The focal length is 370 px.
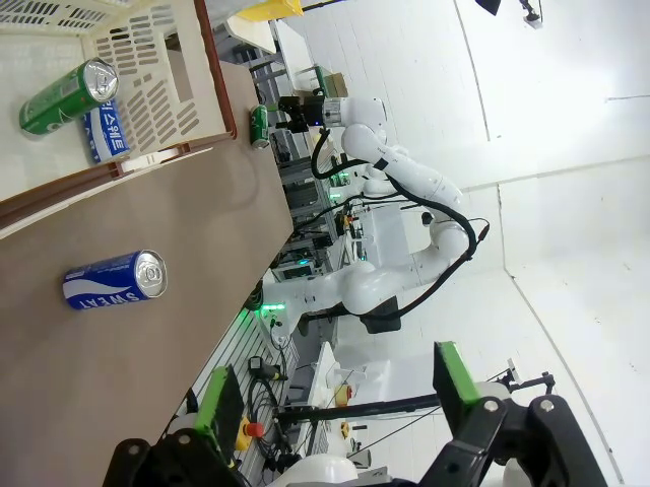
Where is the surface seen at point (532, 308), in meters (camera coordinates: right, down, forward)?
(2.264, 0.654, 3.570)

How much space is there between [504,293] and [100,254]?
14.507 ft

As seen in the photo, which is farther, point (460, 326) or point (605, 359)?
point (460, 326)

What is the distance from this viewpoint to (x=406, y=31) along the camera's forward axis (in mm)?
3721

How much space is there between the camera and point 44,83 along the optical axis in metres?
0.34

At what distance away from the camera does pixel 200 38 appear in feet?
1.28

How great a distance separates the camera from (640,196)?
359.4 cm

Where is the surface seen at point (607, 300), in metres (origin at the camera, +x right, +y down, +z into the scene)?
(3.023, 0.553, 3.112)

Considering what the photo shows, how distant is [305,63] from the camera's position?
9.170ft

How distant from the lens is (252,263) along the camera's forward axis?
0.92 meters

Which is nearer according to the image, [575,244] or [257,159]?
[257,159]

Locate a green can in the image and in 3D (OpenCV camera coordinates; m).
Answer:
(60, 97), at (-0.270, -0.154, 0.282)

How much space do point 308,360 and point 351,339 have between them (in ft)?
9.59

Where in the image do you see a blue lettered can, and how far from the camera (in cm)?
(106,132), 40.3 cm

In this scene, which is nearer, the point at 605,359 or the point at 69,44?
the point at 69,44

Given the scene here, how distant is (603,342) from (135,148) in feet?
12.22

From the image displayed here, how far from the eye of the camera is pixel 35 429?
266 millimetres

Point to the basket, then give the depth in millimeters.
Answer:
[164,97], 427 millimeters

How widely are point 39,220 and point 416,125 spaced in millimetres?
4370

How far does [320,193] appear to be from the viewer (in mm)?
2716
